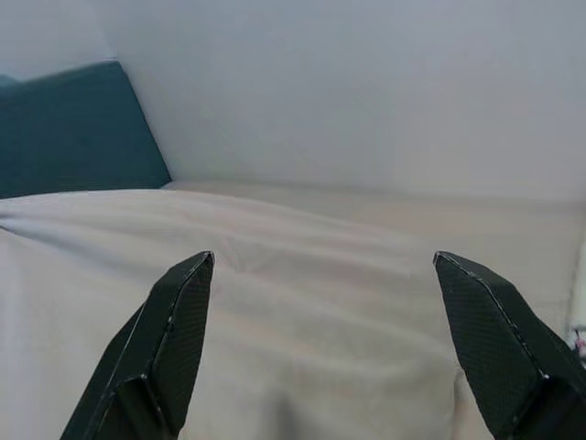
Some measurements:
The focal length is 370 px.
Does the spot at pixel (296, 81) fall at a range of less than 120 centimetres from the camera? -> Yes
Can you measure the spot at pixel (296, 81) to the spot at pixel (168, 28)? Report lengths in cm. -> Around 32.5 centimetres
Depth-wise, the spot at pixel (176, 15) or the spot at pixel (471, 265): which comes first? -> The spot at pixel (471, 265)
